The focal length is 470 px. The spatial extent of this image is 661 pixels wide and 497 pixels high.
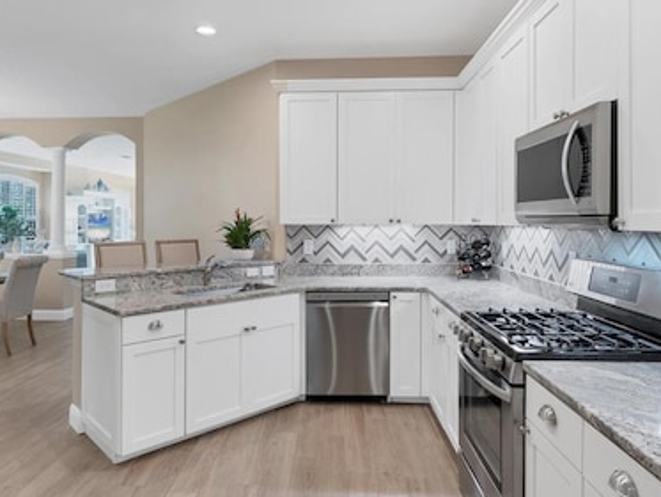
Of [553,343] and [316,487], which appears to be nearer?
[553,343]

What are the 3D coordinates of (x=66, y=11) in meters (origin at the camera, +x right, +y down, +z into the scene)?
(-1.84, -1.65, 3.15)

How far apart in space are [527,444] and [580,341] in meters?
0.43

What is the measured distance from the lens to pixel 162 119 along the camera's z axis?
5328 mm

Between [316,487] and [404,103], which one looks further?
[404,103]

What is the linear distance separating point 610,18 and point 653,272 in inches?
38.1

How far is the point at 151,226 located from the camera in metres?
5.29

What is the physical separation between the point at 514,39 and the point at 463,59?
4.69 ft

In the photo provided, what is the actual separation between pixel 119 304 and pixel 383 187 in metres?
2.15

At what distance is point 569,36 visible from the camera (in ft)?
6.62

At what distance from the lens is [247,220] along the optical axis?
12.9 feet

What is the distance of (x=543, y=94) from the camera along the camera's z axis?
2309 mm

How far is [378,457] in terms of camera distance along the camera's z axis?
284cm

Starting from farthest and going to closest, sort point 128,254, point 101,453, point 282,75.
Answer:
1. point 282,75
2. point 128,254
3. point 101,453

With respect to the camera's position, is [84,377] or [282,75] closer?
[84,377]

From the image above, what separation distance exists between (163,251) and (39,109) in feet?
12.1

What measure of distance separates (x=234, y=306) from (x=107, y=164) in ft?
30.7

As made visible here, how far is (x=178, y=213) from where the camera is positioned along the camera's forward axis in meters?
5.07

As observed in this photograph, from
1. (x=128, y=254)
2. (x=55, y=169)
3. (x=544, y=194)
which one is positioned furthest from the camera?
(x=55, y=169)

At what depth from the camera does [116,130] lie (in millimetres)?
6320

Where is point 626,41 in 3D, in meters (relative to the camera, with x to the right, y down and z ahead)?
(1.01, -0.71, 1.63)

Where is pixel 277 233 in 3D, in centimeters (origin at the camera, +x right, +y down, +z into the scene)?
(-47, -14, 410)

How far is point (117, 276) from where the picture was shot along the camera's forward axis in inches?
119
